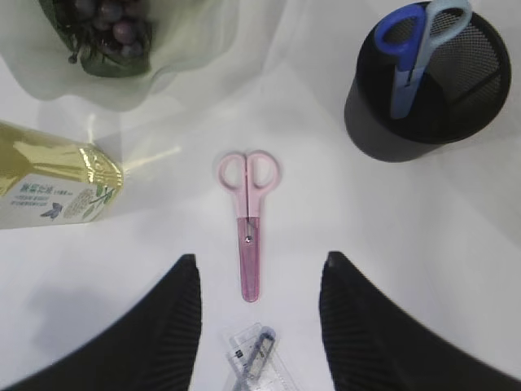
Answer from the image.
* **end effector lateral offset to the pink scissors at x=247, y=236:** Left: 0.6 cm
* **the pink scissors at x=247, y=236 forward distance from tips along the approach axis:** 18.2 cm
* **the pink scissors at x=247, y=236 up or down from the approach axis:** Down
